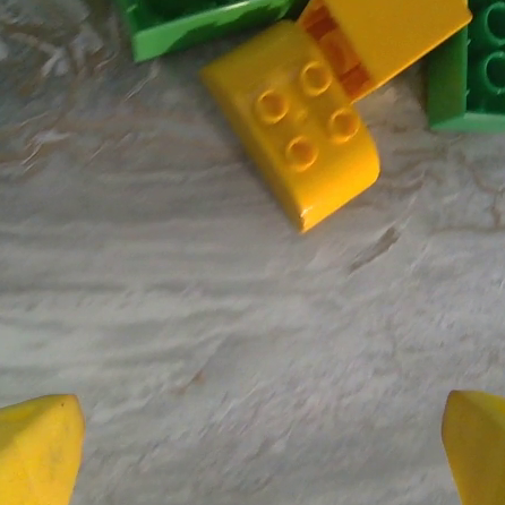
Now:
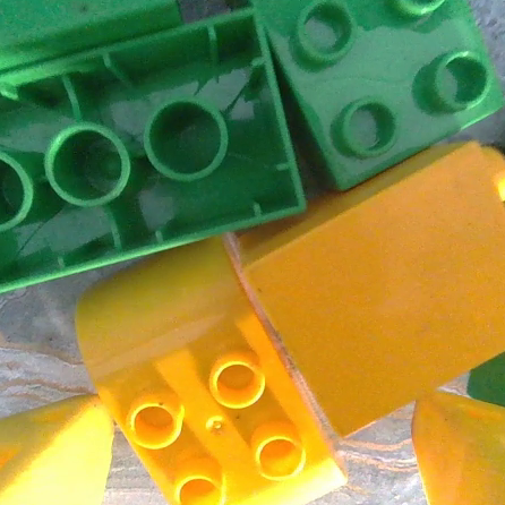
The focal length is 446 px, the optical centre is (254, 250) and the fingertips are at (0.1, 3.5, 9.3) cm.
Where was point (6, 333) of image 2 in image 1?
[145, 105]
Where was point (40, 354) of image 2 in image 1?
[169, 118]
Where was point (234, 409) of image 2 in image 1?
[314, 101]
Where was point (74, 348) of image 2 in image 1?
[191, 112]
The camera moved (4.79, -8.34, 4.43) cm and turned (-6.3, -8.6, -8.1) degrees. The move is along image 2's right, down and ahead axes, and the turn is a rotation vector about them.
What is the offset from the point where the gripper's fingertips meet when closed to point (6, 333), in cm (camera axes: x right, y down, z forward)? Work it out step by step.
In image 1: (145, 105)
Lens distortion: small
Without the rotation = (145, 105) rotated by (6.3, 8.6, 8.1) degrees = (236, 43)
Parallax in y = 43 - 333 = -290 px
Pixels from centre = 43 - 250 = -207 px
Depth = (focal length * move down - pixels from centre * move ahead) / parallax = (446 * (-8.34) - (-207) * 4.43) / (-290) = (-3719.64 - (-917.01)) / (-290) = -2802.63 / (-290) = 9.7 cm
Right of the camera = (x - centre x) * depth / focal length = (6 - 254) * 9.7 / 446 = -5.4 cm
Down from the camera = (y - centre y) * depth / focal length = (333 - 250) * 9.7 / 446 = 1.8 cm
From the fingertips = (right, down, depth) - fingertips = (-5.4, 1.8, 9.7) - (0.1, 3.5, 9.3) = (-5.5, -1.7, 0.4) cm
Would closing now pinch that exact spot? no
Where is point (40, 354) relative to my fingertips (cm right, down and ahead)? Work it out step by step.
In image 1: (169, 118)
Lens distortion: small
Without the rotation = (169, 118) rotated by (6.3, 8.6, 8.1) degrees = (258, 59)
Parallax in y = 59 - 354 = -295 px
Pixels from centre = 59 - 250 = -191 px
Depth = (focal length * move down - pixels from centre * move ahead) / parallax = (446 * (-8.34) - (-191) * 4.43) / (-295) = (-3719.64 - (-846.13)) / (-295) = -2873.51 / (-295) = 9.7 cm
Right of the camera = (x - centre x) * depth / focal length = (40 - 254) * 9.7 / 446 = -4.7 cm
Down from the camera = (y - centre y) * depth / focal length = (354 - 250) * 9.7 / 446 = 2.3 cm
From the fingertips = (right, down, depth) - fingertips = (-4.7, 2.3, 9.7) - (0.1, 3.5, 9.3) = (-4.8, -1.2, 0.4) cm
Would closing now pinch that exact spot? maybe
